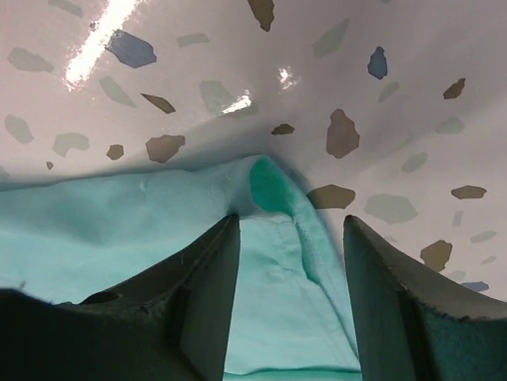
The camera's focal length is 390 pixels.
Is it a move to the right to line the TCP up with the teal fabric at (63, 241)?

no

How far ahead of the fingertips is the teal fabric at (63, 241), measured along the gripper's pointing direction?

1.6cm

